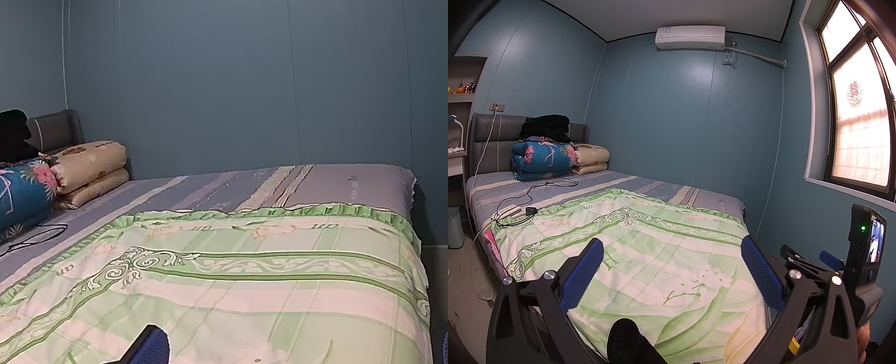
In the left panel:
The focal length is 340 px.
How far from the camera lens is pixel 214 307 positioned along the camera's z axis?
55.8 cm

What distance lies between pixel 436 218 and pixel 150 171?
1.808m

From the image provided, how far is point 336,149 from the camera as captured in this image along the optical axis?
1716mm

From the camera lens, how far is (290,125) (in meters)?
1.805

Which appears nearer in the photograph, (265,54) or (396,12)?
(396,12)

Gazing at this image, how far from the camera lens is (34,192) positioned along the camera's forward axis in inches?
61.66

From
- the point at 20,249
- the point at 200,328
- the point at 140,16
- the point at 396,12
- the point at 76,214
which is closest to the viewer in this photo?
the point at 200,328

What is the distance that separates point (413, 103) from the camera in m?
1.473

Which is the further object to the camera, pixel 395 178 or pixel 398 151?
pixel 398 151

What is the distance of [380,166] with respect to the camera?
1531mm

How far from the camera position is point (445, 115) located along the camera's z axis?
1406mm

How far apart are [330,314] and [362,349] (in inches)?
3.40

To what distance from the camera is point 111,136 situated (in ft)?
7.916

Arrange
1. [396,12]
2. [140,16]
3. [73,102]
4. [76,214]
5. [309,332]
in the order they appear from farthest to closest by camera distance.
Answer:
[73,102] > [140,16] > [76,214] > [396,12] > [309,332]

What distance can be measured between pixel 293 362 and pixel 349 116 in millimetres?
1500

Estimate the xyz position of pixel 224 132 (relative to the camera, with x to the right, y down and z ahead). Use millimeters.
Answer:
(1, -286, 1993)

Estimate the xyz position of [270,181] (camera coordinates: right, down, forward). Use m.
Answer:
(0.212, -0.004, 1.571)

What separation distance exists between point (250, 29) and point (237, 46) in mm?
115

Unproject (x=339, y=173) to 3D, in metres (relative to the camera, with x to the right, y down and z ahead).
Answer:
(0.526, -0.045, 1.500)

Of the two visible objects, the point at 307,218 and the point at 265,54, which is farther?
the point at 265,54

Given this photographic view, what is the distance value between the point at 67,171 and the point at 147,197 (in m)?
0.549

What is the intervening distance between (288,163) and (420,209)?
0.763 m

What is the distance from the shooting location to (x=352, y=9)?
1505 millimetres
